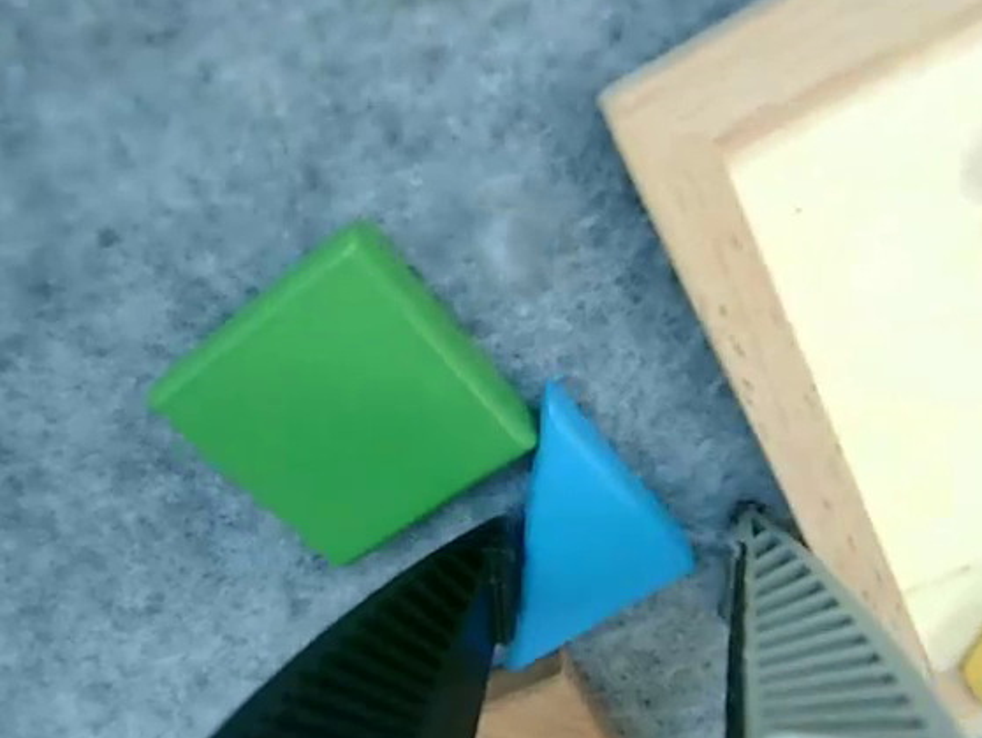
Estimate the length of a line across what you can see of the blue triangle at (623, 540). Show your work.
True size ~ 2.4 cm
Edge pixels: (525, 525), (692, 551)
Size in pixels = sqrt((692 - 525)**2 + (551 - 525)**2) = 169 px
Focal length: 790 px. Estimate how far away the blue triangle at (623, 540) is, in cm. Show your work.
Depth = focal length * true size / size in pixels = 790 * 2.4 / 169 = 11.2 cm
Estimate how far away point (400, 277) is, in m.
0.091
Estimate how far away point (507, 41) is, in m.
0.085
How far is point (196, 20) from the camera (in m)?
0.083
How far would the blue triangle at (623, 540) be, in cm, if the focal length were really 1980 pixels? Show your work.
Depth = focal length * true size / size in pixels = 1980 * 2.4 / 169 = 28.1 cm
